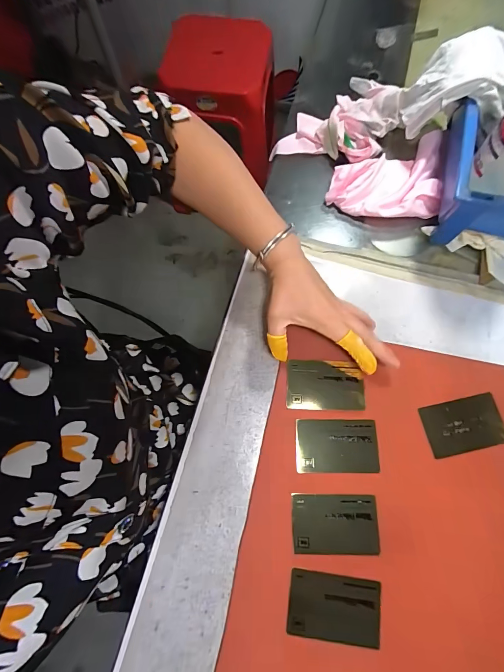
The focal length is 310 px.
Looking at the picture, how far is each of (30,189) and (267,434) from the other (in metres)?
0.287

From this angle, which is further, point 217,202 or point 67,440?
point 217,202

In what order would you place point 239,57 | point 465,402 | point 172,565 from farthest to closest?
1. point 239,57
2. point 465,402
3. point 172,565

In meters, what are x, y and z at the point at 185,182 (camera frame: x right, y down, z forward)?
(-0.067, -0.156, 0.316)

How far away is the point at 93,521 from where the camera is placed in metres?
0.200

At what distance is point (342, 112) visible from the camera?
0.436 meters

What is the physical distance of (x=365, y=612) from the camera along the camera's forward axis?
0.944 ft

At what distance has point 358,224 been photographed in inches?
16.40

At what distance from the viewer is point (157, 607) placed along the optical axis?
0.296 m

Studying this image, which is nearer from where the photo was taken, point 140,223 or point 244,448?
point 244,448

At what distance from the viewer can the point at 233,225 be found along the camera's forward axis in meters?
0.344

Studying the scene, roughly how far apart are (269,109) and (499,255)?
158.3 cm

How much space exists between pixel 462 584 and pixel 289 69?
176.4 centimetres

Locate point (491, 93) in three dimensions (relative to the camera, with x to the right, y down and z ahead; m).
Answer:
(0.266, -0.269, 0.347)

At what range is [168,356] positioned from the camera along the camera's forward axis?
0.481 metres

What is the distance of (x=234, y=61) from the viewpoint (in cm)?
110.1

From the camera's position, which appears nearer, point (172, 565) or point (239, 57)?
point (172, 565)

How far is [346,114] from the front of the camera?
0.436 metres

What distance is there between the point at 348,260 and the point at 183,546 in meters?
0.370

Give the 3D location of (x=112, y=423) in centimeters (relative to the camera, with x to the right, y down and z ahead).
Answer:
(-8.9, 5.6, 19.8)

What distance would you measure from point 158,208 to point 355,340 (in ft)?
4.149

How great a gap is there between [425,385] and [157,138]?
36.8cm

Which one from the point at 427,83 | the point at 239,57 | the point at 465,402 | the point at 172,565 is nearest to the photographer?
the point at 172,565
